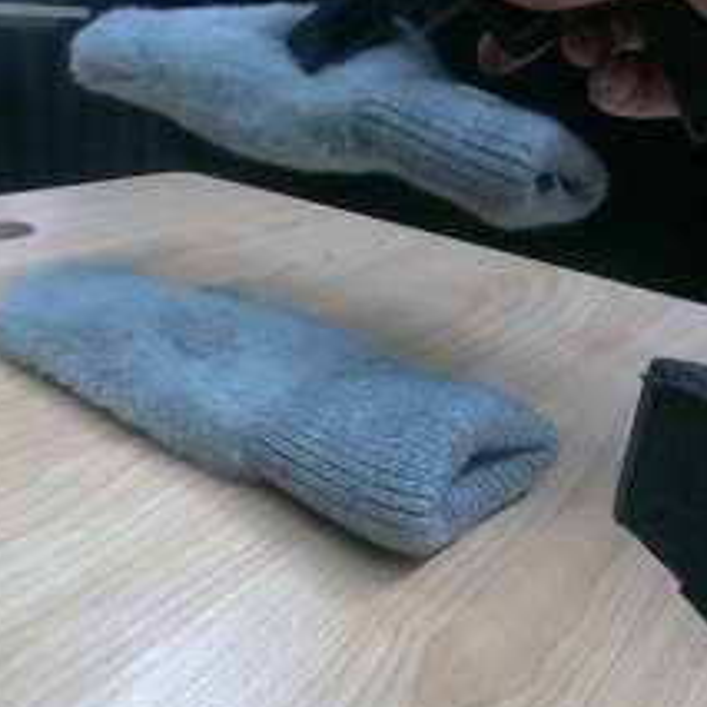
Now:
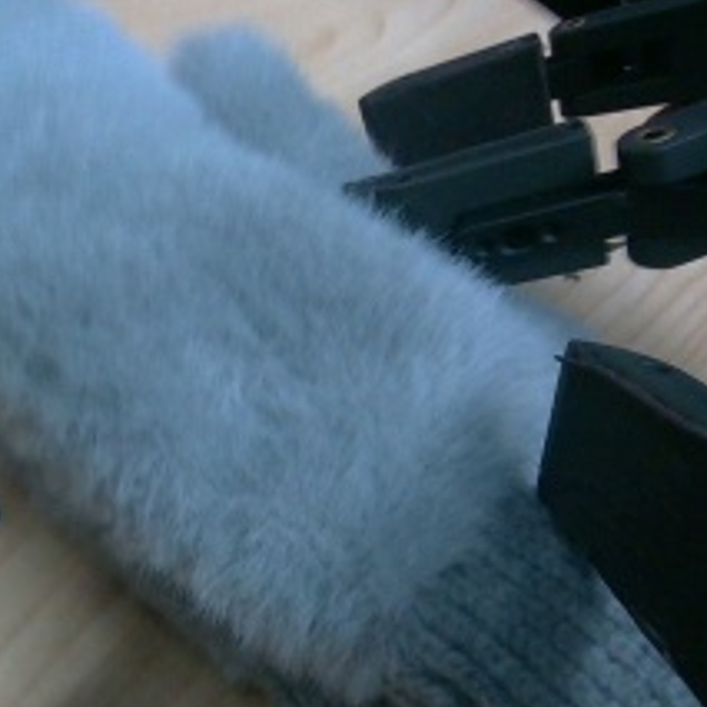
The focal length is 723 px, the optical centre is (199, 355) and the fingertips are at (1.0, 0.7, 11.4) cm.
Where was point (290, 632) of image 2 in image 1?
[239, 321]
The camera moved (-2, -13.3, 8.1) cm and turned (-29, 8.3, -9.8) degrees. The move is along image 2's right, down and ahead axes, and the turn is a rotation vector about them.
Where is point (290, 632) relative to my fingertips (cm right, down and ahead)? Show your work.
Match in image 1: (239, 321)
Lens distortion: small
Corrected for the turn = (239, 321) rotated by (29, -8.3, 9.8) degrees = (172, -91)
Disparity in y = -91 - 632 = -723 px
Pixels from centre = -91 - 355 = -446 px
Depth = (focal length * move down - pixels from centre * move ahead) / disparity = (723 * (-13.3) - (-446) * 8.1) / (-723) = (-9615.9 - (-3612.6)) / (-723) = -6003.3 / (-723) = 8.3 cm
Right of the camera = (x - centre x) * depth / focal length = (290 - 199) * 8.3 / 723 = 1.0 cm
Down from the camera = (y - centre y) * depth / focal length = (632 - 355) * 8.3 / 723 = 3.2 cm
From the fingertips = (right, down, depth) - fingertips = (1.0, 3.2, 8.3) - (1.0, 0.7, 11.4) = (0.0, 2.5, -3.1) cm
If I closed now, would that point be between the fingertips? maybe
